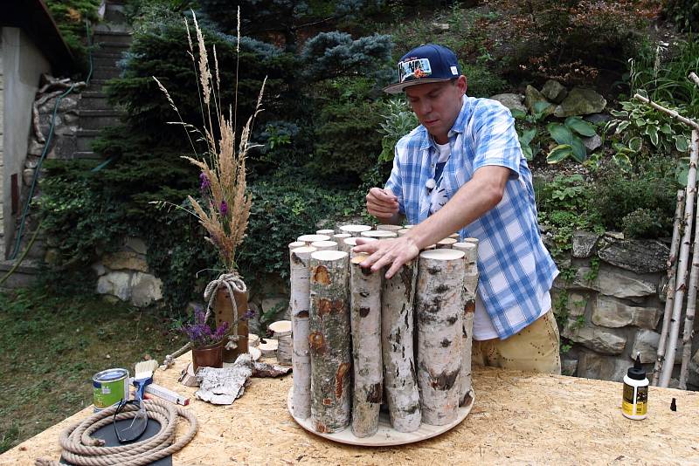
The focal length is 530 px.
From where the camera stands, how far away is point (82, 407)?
4141 mm

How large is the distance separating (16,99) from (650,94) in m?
7.28

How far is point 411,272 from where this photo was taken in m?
1.67

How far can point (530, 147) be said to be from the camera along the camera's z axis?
5059 mm

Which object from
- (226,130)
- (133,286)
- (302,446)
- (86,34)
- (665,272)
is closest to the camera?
(302,446)

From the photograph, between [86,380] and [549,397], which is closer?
[549,397]

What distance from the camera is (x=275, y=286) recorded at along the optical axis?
191 inches

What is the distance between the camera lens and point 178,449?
165cm

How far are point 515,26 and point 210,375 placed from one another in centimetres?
525

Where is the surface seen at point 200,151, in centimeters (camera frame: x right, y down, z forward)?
(-160, -88, 567)

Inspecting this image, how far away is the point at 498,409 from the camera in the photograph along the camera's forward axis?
188 cm

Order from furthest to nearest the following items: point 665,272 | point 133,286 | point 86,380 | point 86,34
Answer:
point 86,34
point 133,286
point 86,380
point 665,272

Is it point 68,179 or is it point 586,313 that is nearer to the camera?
point 586,313

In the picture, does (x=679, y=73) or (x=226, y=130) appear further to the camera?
(x=679, y=73)

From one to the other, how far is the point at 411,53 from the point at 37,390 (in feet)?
13.8

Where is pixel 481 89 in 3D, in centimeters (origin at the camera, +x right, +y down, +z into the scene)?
(141, -153, 562)

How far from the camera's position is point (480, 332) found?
7.11 feet

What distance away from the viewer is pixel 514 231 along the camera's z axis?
6.88 ft

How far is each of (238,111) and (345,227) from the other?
390 centimetres

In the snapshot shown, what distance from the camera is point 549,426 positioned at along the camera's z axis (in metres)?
1.75

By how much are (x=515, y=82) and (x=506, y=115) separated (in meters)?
4.23

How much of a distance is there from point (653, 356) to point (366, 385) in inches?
120

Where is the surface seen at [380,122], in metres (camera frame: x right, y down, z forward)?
(0.30, -1.09, 5.17)
